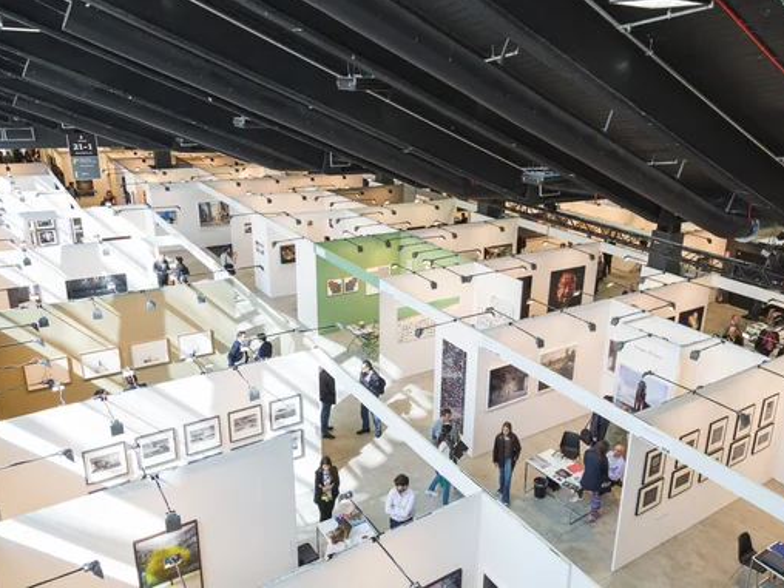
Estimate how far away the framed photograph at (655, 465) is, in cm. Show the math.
Edges: (654, 449), (648, 483)
Actual size ≈ 38.6 cm
Apparent size = sqrt((654 - 648)^2 + (483 - 449)^2) = 35 px
Focal length ≈ 580 px
Distance = focal length * actual size / apparent size = 580 * 38.6 / 35 = 639.7 cm
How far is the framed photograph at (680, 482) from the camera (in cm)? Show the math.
Edges: (682, 466), (677, 495)
Actual size ≈ 34.0 cm
Apparent size = sqrt((682 - 677)^2 + (495 - 466)^2) = 29 px
Distance = focal length * actual size / apparent size = 580 * 34.0 / 29 = 680.0 cm
